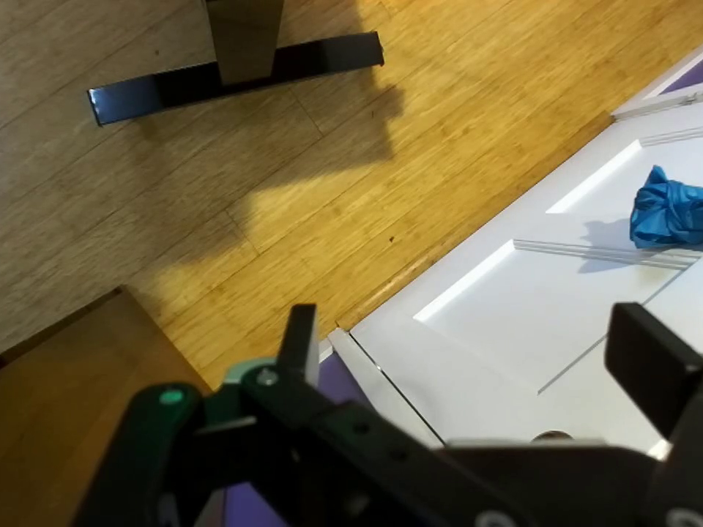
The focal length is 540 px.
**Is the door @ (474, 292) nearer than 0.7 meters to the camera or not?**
no

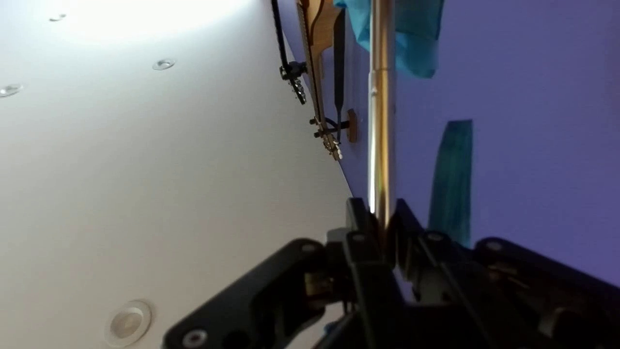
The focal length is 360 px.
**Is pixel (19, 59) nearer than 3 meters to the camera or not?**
yes

